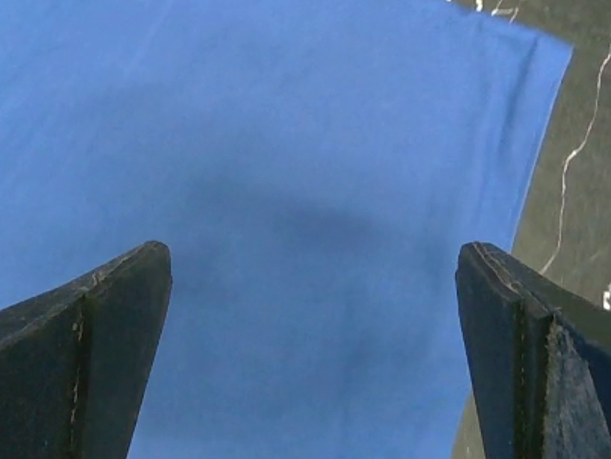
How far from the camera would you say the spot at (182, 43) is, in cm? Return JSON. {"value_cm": 22.4}
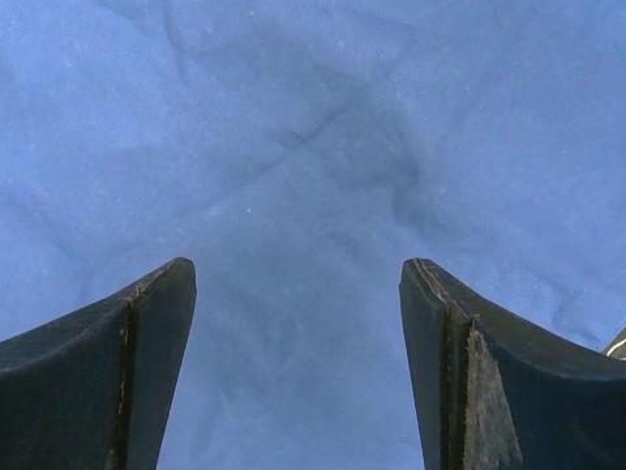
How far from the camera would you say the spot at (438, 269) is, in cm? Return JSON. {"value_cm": 13.2}
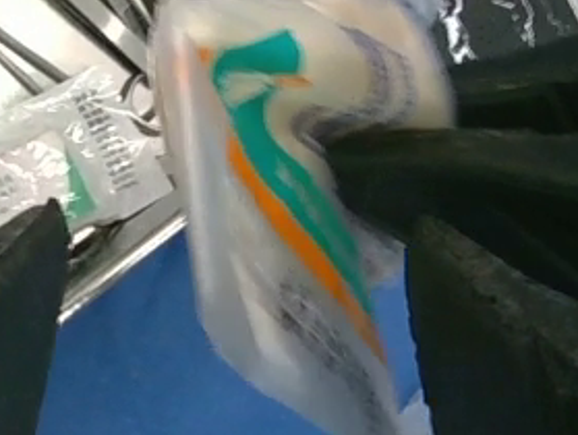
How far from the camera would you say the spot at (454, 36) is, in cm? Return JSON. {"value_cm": 45.5}
